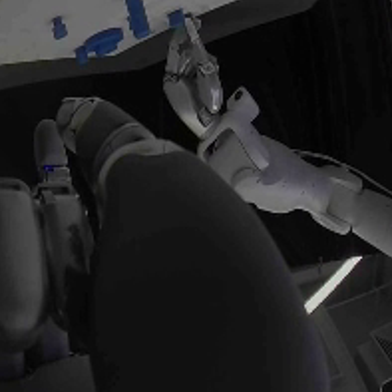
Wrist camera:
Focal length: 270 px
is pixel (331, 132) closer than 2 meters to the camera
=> yes
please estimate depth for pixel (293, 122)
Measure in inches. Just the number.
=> 56.5
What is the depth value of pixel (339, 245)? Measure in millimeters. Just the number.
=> 1685
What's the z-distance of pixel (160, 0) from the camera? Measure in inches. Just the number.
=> 11.1
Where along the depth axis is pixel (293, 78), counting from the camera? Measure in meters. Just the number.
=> 1.346
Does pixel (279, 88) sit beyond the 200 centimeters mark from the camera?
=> no
